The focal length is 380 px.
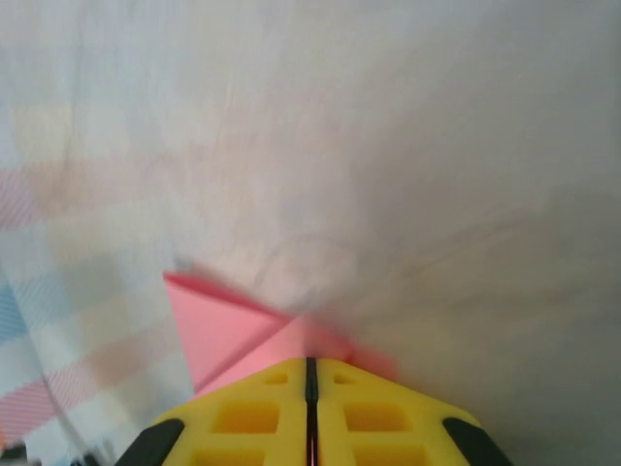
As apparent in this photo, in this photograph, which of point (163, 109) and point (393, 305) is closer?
point (393, 305)

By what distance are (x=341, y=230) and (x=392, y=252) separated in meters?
0.01

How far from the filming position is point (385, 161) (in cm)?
7.0

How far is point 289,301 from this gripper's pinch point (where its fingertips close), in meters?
0.02

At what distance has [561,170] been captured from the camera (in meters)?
0.05

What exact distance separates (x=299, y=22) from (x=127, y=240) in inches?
5.25

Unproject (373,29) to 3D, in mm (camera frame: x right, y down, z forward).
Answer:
(11, -34, 64)

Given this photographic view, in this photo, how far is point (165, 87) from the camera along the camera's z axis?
0.11m

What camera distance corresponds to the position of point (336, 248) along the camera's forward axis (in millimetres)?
85

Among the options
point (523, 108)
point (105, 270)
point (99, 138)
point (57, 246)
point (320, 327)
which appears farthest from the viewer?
point (57, 246)

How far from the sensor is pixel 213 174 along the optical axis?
0.357ft

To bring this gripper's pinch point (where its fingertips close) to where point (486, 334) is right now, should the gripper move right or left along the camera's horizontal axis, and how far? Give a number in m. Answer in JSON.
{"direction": "right", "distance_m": 0.030}

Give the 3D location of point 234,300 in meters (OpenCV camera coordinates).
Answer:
(-0.023, 0.021, 0.121)

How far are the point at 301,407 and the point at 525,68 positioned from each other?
6.3cm

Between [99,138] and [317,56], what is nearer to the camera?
[317,56]

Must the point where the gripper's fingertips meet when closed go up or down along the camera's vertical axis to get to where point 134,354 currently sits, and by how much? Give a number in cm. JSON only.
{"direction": "down", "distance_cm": 3.5}

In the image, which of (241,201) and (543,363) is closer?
(543,363)

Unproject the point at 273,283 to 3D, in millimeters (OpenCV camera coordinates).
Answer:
(-9, 14, 105)

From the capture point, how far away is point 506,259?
0.06 meters

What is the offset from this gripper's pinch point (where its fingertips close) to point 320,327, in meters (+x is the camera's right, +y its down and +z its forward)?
(0.002, -0.011, 0.004)

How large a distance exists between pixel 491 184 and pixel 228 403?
5.8 centimetres

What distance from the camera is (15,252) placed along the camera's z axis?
42.3 centimetres

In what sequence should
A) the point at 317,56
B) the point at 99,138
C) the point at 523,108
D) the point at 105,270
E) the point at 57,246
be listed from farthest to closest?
1. the point at 57,246
2. the point at 105,270
3. the point at 99,138
4. the point at 317,56
5. the point at 523,108

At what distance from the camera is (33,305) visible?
0.45 meters

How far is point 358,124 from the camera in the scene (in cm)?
7.1

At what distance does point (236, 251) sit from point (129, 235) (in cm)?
8.0

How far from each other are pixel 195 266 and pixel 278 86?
0.07 metres
